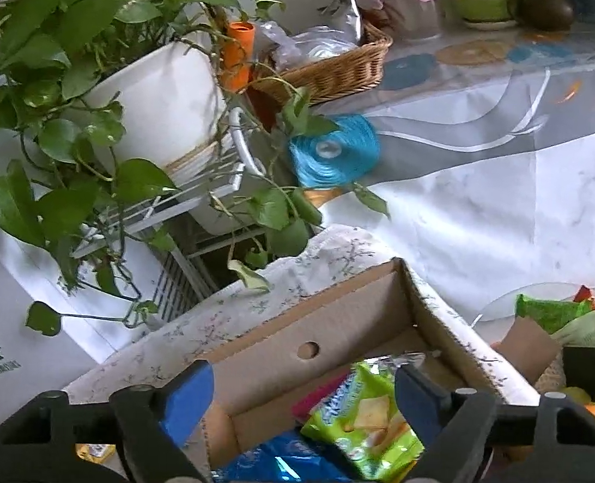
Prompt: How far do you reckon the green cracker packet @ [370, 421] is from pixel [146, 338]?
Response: roughly 0.380 metres

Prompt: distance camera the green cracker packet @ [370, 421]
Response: roughly 0.234 metres

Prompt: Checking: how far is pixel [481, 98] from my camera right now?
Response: roughly 0.418 metres

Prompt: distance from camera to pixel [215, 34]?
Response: roughly 0.432 metres

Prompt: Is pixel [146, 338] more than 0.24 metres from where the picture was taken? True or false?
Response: true

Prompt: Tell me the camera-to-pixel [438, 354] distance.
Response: roughly 0.297 metres

